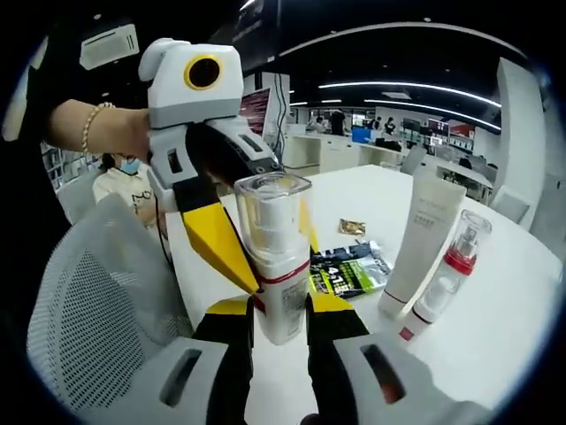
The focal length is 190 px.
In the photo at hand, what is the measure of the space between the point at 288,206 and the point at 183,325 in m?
0.249

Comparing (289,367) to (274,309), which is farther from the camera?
(289,367)

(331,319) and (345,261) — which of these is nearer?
(331,319)

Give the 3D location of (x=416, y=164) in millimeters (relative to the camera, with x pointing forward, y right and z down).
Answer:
(1600, 1475, -533)

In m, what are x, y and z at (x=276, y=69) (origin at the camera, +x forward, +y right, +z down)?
(3.948, -0.118, -3.860)

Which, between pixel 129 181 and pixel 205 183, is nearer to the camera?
pixel 205 183

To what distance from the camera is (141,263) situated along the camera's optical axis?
0.225 meters

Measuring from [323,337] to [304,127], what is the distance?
414.6 centimetres

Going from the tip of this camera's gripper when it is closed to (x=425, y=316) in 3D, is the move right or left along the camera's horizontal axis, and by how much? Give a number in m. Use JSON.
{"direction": "right", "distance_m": 0.117}

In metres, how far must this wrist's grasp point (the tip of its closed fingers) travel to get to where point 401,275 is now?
0.146

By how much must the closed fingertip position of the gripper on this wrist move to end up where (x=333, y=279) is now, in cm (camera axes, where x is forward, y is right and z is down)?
(14.5, 7.2, 4.8)

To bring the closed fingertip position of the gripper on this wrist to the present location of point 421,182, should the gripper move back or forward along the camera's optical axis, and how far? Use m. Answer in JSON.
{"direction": "forward", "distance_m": 0.019}

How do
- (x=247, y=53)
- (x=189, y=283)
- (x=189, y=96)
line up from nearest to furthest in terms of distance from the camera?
(x=189, y=96), (x=189, y=283), (x=247, y=53)

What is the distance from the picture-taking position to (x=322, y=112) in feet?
17.141

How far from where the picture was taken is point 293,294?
0.297 feet

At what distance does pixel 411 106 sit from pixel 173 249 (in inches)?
256.50

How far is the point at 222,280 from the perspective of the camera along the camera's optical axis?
28.1 cm

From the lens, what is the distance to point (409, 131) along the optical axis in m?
4.055

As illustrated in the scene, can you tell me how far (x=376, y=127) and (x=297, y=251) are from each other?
619.3 cm

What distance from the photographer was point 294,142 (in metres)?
3.642

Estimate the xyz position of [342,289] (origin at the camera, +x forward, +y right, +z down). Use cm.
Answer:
(25.3, 9.3, 11.4)

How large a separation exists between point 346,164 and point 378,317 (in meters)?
2.787

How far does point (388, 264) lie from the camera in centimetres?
29.3

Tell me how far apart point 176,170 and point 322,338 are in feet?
0.390

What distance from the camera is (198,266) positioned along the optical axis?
309 mm

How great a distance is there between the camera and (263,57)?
0.427 meters

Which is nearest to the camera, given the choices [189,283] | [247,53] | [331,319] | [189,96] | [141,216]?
[331,319]
